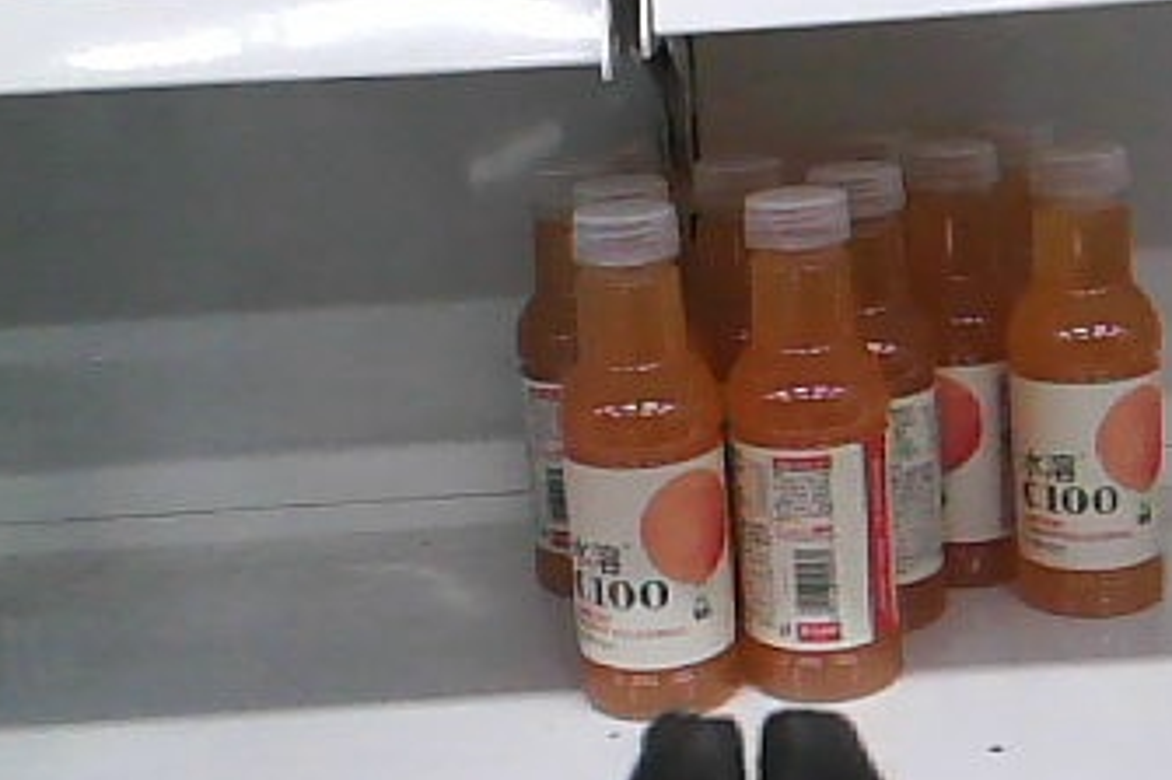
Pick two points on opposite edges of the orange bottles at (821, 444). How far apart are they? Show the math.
Real span ≈ 5.5 cm
Edge pixels: (736, 450), (882, 440)
Span in pixels = √((882 − 736)² + (450 − 440)²) = 146 px
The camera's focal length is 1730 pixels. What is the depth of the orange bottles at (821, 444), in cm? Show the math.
Distance = focal length × real span ÷ span in pixels = 1730 × 5.5 ÷ 146 = 65.2 cm
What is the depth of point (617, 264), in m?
0.633
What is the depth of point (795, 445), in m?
0.644
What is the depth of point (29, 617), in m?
0.813
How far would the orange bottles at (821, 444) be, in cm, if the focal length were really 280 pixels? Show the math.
Distance = focal length × real span ÷ span in pixels = 280 × 5.5 ÷ 146 = 10.5 cm
